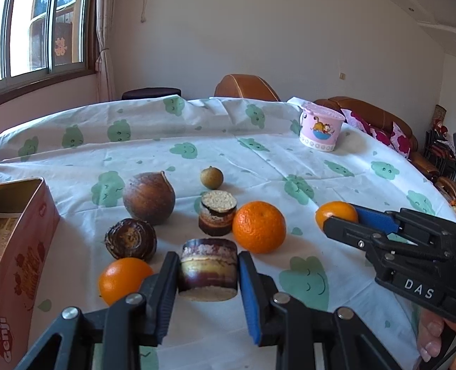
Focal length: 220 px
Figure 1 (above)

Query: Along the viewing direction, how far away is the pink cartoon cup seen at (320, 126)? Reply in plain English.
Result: Along the camera's viewing axis, the pink cartoon cup seen at (320, 126) is 411mm out.
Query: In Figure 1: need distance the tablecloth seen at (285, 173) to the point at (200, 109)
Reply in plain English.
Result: The distance from the tablecloth seen at (285, 173) to the point at (200, 109) is 218mm.
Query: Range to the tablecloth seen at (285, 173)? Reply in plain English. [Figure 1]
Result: The distance from the camera to the tablecloth seen at (285, 173) comes out to 307mm.
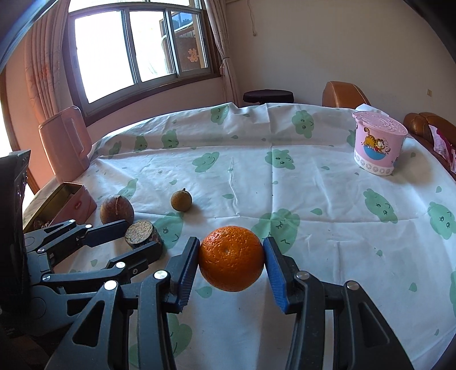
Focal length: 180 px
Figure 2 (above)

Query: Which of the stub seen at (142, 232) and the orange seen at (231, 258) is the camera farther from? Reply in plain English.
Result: Of the stub seen at (142, 232) and the orange seen at (231, 258), the one farther from the camera is the stub.
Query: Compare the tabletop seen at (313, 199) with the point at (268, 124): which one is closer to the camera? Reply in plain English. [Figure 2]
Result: Between the tabletop seen at (313, 199) and the point at (268, 124), the one closer to the camera is the tabletop seen at (313, 199).
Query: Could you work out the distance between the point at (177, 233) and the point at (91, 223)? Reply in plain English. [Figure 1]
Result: Measured in 3D, the distance from the point at (177, 233) to the point at (91, 223) is 89mm.
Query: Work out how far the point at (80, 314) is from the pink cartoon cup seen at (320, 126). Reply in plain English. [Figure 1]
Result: From the point at (80, 314) to the pink cartoon cup seen at (320, 126) it is 467mm.
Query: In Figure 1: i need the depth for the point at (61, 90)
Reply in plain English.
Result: The z-distance from the camera to the point at (61, 90) is 1267mm.
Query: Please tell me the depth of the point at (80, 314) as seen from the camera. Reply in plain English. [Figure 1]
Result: Along the camera's viewing axis, the point at (80, 314) is 55mm out.
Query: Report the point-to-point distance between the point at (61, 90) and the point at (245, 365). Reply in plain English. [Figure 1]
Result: The segment joining the point at (61, 90) and the point at (245, 365) has a length of 2013mm.
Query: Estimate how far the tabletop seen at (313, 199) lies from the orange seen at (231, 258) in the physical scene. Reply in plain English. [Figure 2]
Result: The direct distance between the orange seen at (231, 258) and the tabletop seen at (313, 199) works out to 138mm.
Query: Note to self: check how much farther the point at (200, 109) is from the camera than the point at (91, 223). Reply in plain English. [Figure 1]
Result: Depth-wise, the point at (200, 109) exceeds the point at (91, 223) by 236mm.
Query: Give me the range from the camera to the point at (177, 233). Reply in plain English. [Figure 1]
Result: The estimated depth of the point at (177, 233) from the camera is 187mm.
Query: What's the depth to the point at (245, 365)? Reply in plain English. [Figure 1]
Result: The point at (245, 365) has a depth from the camera of 96mm.
